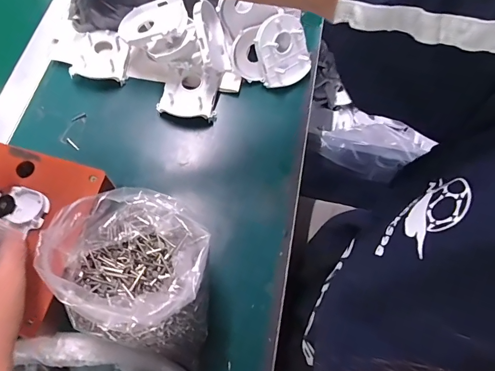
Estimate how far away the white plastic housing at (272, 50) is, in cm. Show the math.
Edge pixels: (232, 51), (308, 52)
Real span ≈ 9.6 cm
Span in pixels = √((308 − 232)² + (52 − 51)²) = 76 px
Focal length ≈ 360 px
Depth = focal length × real span / span in pixels = 360 × 9.6 / 76 = 45.5 cm
